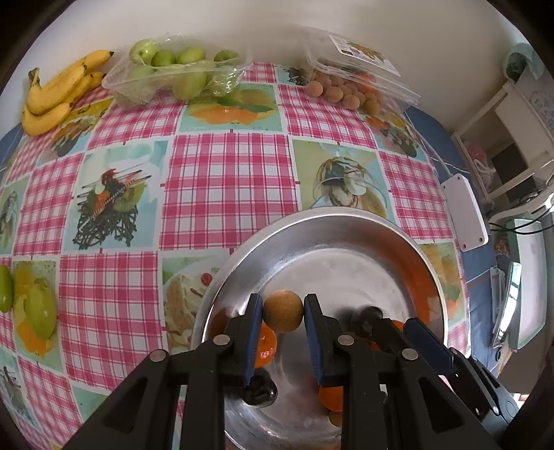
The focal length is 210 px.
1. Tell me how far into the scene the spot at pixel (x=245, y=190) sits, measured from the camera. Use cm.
19 cm.
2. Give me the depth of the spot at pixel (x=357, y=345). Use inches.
Somewhere near 3 in.
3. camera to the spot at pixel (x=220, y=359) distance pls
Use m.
0.07 m.
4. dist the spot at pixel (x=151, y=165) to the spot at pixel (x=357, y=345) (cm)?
I get 22 cm.
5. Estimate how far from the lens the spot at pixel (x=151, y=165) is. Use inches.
Close to 7 in.
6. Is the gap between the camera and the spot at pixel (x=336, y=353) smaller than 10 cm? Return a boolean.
true
